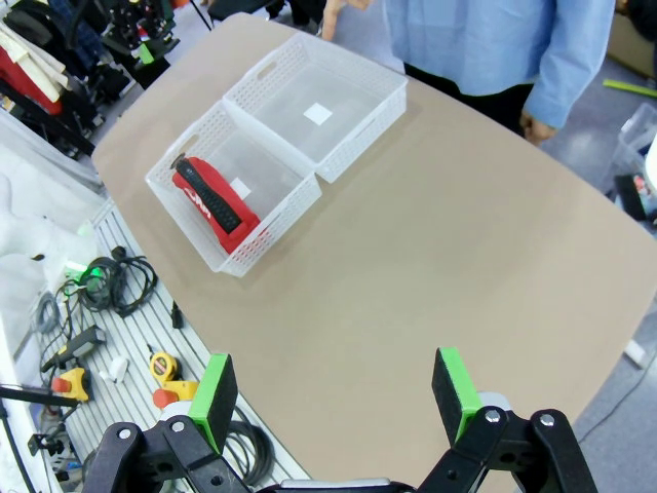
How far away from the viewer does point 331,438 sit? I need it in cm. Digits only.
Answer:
47.0
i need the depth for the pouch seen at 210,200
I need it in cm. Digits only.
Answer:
53.9
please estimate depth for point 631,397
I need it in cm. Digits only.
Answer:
100.9
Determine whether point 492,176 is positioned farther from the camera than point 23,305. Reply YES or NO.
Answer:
NO
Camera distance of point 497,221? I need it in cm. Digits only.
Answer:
50.5
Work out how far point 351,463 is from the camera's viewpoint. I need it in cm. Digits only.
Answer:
44.9
